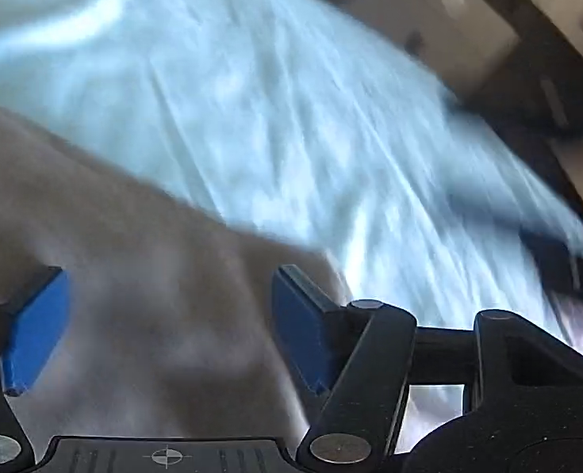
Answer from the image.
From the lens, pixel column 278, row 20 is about 380 mm away.
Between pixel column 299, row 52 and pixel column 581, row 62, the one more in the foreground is pixel column 299, row 52.
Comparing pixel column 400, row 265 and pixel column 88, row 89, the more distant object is pixel column 400, row 265.
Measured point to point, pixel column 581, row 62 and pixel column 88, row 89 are 1549 mm apart.
